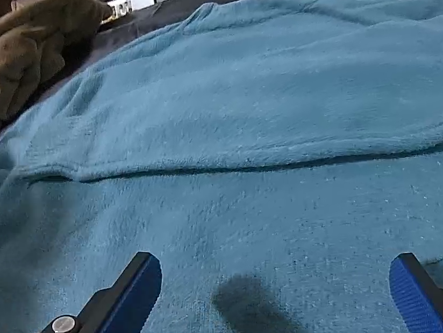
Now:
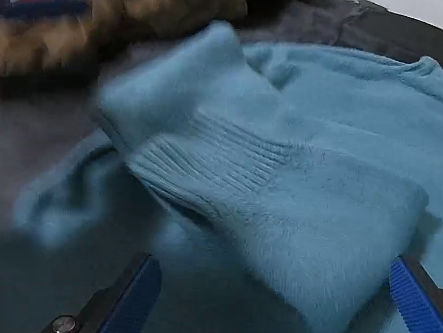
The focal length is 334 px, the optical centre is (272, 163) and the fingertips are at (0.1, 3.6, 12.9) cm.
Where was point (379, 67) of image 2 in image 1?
[165, 35]
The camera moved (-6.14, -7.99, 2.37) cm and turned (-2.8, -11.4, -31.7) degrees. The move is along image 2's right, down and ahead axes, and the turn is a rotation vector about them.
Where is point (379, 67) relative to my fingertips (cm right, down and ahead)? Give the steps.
Same point in image 1: (165, 35)
Lens distortion: too large to triangulate
Estimated depth ≈ 29.7 cm
Right of the camera ≈ 10.3 cm
Down from the camera ≈ -9.1 cm
From the fingertips = (right, down, depth) − fingertips = (10.3, -9.1, 29.7) − (0.1, 3.6, 12.9) = (10.2, -12.7, 16.8) cm
Between the fingers? no
